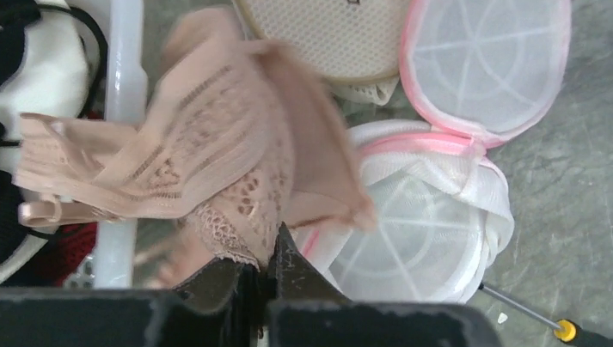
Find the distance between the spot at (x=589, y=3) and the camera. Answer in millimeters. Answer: The spot at (x=589, y=3) sits about 322 millimeters away.
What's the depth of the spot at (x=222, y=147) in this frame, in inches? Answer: Approximately 4.5 inches.
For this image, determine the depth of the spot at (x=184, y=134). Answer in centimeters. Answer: It's about 11.5 centimeters away.
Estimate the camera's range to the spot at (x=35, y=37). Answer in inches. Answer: About 6.9 inches from the camera.
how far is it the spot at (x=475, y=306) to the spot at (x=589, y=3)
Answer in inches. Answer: My estimate is 10.6 inches.
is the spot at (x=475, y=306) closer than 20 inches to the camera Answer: Yes.
